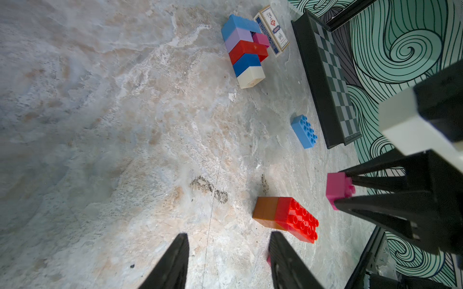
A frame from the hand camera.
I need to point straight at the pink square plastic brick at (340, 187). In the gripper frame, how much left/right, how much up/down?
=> right 13.1 cm and down 3.7 cm
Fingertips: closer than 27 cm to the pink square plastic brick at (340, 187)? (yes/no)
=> yes
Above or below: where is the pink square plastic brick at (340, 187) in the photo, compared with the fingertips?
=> above
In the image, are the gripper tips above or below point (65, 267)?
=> above
